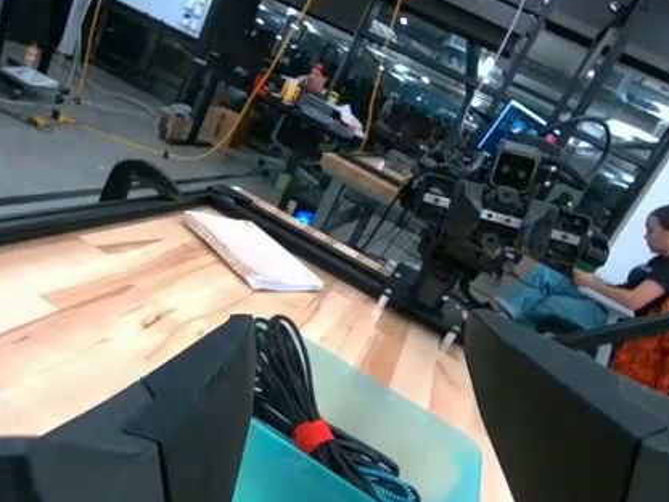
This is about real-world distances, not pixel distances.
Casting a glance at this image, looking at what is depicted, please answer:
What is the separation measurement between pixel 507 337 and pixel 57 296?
40.9 centimetres

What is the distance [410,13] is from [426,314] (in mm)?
4287

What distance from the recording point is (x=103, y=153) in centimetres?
337.1

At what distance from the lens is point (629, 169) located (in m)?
4.461

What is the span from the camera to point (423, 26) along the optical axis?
4438mm

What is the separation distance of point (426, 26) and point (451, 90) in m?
0.579

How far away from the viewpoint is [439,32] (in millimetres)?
4437

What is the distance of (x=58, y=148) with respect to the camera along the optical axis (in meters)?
3.096

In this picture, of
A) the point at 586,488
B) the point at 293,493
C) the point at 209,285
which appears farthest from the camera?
the point at 209,285

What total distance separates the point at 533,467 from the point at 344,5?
4921mm

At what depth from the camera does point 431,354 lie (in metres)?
0.673

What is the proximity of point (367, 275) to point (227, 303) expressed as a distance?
31.4 centimetres

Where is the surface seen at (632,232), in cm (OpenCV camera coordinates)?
(244.2, -15.3, 435.0)

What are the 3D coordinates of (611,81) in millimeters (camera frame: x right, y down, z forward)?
(2357, -1446, 4487)

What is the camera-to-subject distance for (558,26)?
4461 millimetres

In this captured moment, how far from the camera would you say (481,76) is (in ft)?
14.724

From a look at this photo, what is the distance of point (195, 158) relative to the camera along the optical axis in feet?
13.805

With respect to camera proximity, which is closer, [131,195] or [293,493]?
[293,493]

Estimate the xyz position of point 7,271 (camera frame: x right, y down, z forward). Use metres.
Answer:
(-0.265, 0.016, 0.408)

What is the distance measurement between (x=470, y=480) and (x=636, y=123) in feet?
16.082

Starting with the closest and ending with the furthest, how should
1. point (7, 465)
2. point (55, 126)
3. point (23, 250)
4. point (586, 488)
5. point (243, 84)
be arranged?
point (7, 465)
point (586, 488)
point (23, 250)
point (55, 126)
point (243, 84)

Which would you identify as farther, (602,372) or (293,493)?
(293,493)
